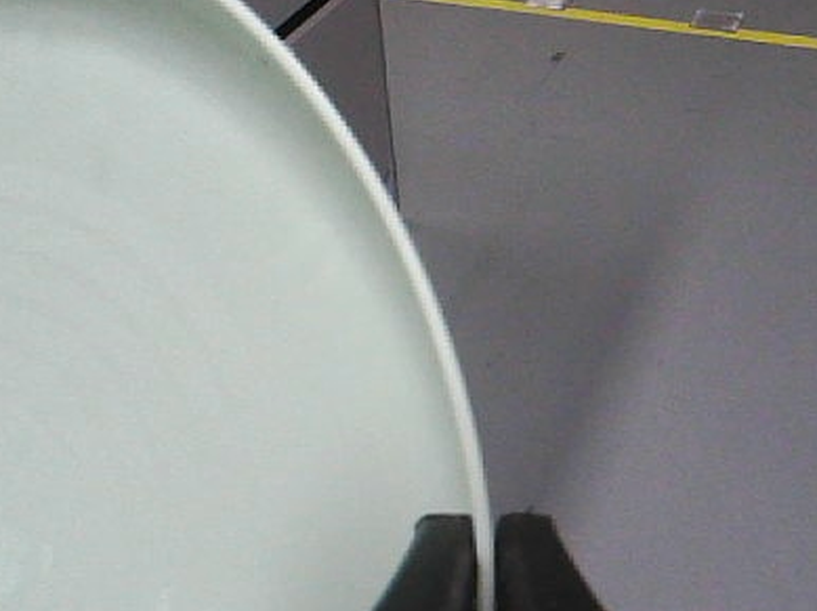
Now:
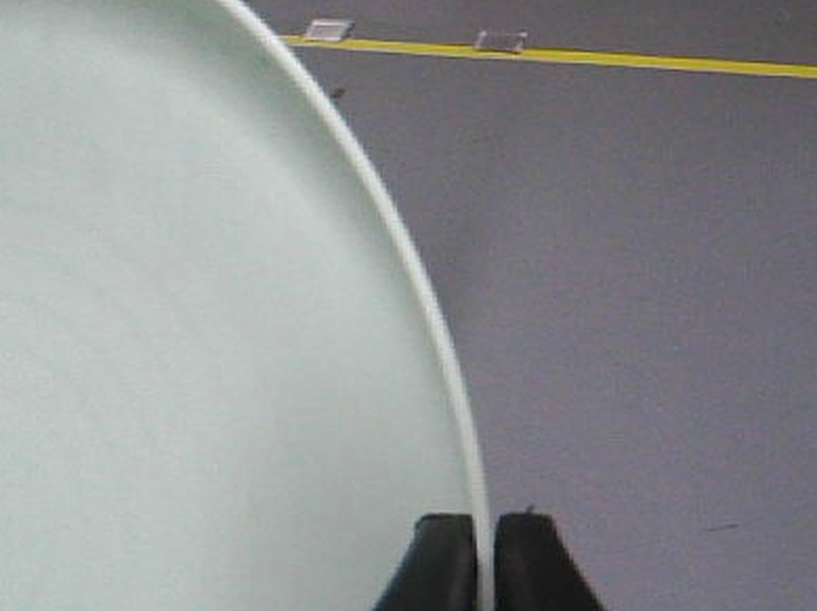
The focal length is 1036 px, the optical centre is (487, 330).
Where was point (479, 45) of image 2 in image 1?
[695, 22]
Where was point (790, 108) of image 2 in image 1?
out of view
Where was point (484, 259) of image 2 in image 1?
[692, 221]
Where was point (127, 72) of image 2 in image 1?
moved
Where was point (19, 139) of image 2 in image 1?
moved
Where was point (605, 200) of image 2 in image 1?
[815, 177]
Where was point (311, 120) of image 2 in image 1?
moved
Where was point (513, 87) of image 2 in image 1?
[727, 65]
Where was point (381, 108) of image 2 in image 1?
[597, 75]
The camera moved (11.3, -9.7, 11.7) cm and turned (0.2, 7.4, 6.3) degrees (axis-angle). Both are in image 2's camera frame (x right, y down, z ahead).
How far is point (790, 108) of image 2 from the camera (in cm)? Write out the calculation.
Same point in image 1: out of view, so can't triangulate
Depth by eye ≈ 225.3 cm
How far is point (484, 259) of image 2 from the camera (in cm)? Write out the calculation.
Same point in image 1: (692, 221)
Lens distortion: small
With the camera's turn undone = (692, 221) rotated by (-0.2, -7.4, -6.3) degrees = (543, 212)
Parallax in x = 543 - 484 = 59 px
Pixels from centre = 543 - 487 = 56 px
Depth = (focal length × move right - pixels from centre × move ahead) / parallax = (1036 × 11.3 - 56 × 11.7) / 59 = (11706.8 - 655.2) / 59 = 11051.6 / 59 = 187.3 cm
